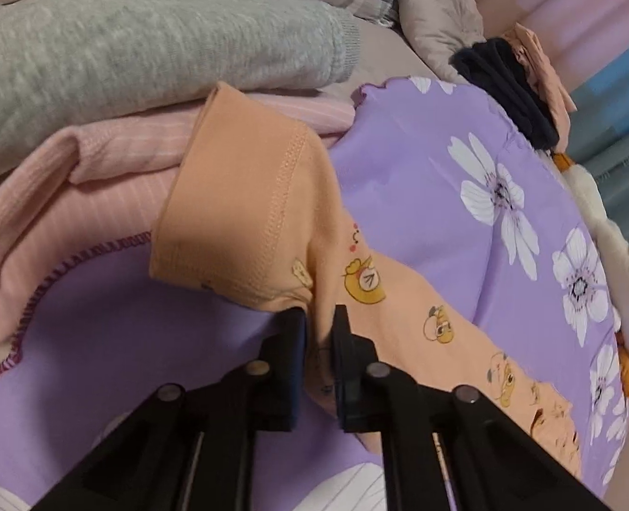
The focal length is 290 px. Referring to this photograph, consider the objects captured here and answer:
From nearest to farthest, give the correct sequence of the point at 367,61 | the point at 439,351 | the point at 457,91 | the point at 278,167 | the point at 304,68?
the point at 278,167 → the point at 304,68 → the point at 439,351 → the point at 367,61 → the point at 457,91

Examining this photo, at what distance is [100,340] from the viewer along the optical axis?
72mm

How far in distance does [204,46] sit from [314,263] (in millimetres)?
91

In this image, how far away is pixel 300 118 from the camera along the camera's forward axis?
0.127 meters

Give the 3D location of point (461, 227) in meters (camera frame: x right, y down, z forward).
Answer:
(0.127, -0.023, 0.226)

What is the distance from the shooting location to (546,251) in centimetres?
38.7

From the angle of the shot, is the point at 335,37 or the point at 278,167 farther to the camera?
the point at 335,37

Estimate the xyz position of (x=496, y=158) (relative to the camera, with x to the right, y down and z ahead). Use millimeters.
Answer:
(305, -159, 394)

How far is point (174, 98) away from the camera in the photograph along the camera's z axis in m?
0.083

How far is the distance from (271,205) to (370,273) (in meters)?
0.062

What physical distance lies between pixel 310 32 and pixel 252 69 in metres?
0.043

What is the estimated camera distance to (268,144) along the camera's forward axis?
3.80 inches

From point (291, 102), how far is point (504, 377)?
0.244 m

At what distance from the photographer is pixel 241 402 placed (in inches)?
2.58

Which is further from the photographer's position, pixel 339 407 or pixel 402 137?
pixel 402 137

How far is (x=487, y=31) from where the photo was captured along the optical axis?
0.773 meters

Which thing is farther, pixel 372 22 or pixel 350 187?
pixel 372 22

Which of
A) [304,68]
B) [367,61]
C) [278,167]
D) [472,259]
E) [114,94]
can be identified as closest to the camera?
[114,94]

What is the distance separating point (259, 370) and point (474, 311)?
0.579 ft

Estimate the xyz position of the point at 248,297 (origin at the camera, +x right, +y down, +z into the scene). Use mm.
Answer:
(-23, 15, 100)

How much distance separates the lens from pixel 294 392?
74 millimetres

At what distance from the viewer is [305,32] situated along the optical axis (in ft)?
0.356
